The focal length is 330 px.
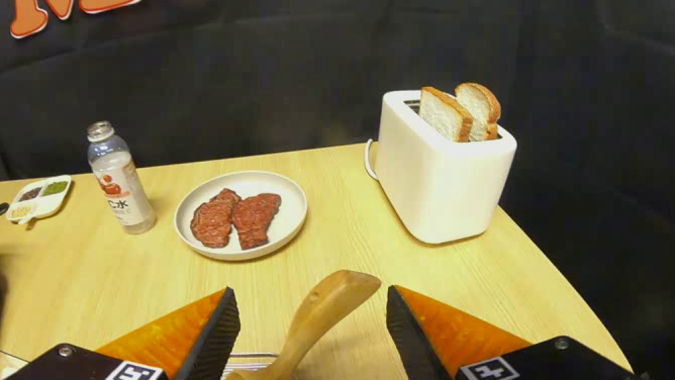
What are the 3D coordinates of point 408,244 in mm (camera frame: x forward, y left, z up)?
(440, -99, -86)

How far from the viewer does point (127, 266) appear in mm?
391

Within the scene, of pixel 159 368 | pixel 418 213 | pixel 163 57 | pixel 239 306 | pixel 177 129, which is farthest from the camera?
pixel 177 129

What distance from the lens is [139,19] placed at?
45.1cm

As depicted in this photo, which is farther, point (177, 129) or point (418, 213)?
point (177, 129)

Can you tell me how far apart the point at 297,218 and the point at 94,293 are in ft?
1.079

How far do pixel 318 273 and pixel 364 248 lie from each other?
0.247 feet

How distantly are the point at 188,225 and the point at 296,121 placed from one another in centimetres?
34.8

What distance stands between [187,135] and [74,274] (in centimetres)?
41.2

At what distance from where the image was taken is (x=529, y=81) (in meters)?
0.630

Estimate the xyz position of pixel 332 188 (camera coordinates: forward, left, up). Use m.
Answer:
(0.558, 0.008, 0.003)

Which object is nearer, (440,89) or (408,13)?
(408,13)

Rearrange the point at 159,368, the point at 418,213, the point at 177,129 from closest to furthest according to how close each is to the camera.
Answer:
the point at 159,368 < the point at 418,213 < the point at 177,129

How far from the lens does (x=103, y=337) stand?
28.4cm

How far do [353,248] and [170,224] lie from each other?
29.2cm

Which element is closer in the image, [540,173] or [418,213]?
[418,213]

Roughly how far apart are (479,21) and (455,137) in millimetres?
462

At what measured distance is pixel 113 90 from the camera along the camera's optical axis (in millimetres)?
528

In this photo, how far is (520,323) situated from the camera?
1.009 ft

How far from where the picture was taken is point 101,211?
49.2 centimetres

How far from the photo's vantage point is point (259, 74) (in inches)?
23.33

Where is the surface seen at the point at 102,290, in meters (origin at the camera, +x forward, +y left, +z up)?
(0.346, 0.317, -0.173)

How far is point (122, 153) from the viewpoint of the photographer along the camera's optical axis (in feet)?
1.258
